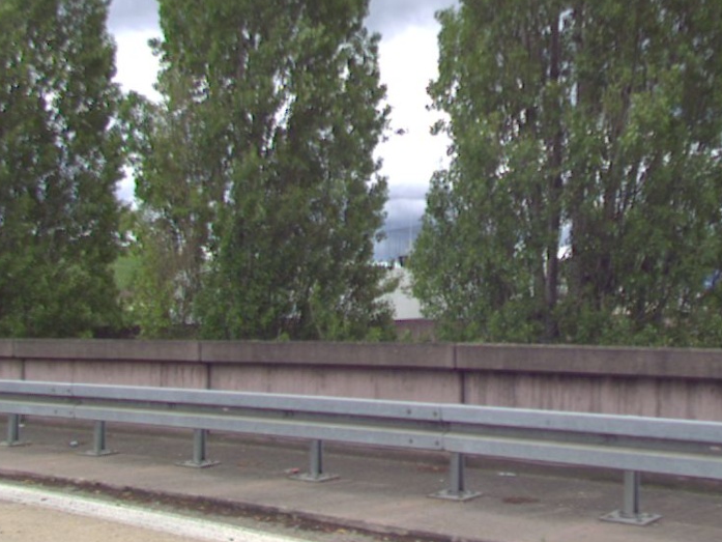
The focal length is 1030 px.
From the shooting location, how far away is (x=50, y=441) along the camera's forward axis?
10.6 m

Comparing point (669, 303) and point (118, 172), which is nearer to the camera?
point (669, 303)

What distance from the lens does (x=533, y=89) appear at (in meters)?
17.7

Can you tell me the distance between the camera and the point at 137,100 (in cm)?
2503

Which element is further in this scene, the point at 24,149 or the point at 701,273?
the point at 24,149

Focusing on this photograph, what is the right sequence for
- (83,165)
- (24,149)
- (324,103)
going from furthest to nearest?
(83,165)
(24,149)
(324,103)

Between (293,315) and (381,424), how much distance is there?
15705 millimetres

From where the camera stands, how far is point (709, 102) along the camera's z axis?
722 inches

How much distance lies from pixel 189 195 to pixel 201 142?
114 cm

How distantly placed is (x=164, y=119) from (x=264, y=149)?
2.39m

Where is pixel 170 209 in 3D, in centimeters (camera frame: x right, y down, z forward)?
(-419, -130, 2329)

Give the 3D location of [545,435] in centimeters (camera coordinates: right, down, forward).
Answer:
(112, 97, 618)

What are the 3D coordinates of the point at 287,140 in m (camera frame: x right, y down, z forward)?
(-1.73, -3.03, 25.01)

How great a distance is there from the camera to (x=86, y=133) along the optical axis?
29.4 metres

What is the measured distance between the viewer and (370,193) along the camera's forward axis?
26048mm

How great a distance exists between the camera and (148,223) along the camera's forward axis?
2470cm

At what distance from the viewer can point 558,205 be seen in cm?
1666

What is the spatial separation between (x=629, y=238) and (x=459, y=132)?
3.40 metres

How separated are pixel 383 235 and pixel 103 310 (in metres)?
9.81

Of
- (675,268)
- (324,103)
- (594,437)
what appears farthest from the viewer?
(324,103)

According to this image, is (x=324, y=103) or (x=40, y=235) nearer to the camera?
(x=324, y=103)

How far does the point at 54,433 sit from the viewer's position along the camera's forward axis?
11372 millimetres

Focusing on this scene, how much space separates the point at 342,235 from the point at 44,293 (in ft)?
29.6
